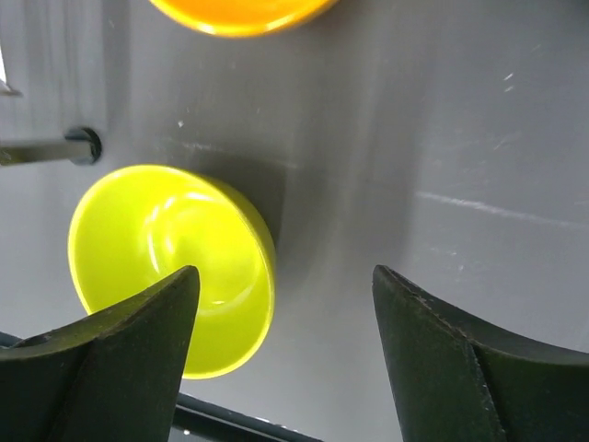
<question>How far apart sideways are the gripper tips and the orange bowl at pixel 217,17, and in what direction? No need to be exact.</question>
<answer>left: 25 millimetres</answer>
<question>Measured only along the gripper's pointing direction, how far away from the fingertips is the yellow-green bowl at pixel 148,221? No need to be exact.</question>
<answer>60 millimetres</answer>
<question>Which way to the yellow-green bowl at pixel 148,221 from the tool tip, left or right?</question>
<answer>left</answer>
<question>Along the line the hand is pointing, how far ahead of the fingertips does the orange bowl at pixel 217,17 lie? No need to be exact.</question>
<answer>66 millimetres</answer>
